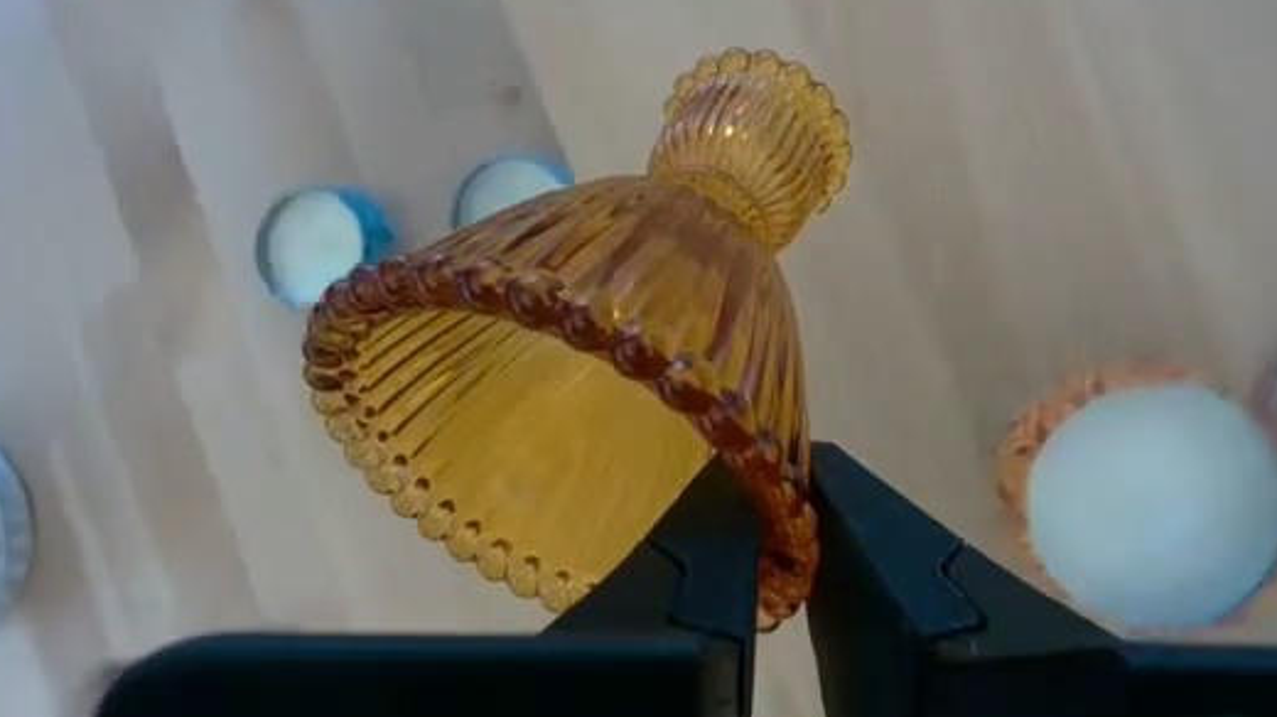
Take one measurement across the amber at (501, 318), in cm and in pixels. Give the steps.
Physical size ≈ 6.2 cm
Edges: (320, 304), (800, 342)
Size in pixels = sqrt((800 - 320)^2 + (342 - 304)^2) = 482 px
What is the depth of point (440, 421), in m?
0.12
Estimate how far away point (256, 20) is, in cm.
41.6
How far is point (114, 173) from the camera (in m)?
0.43
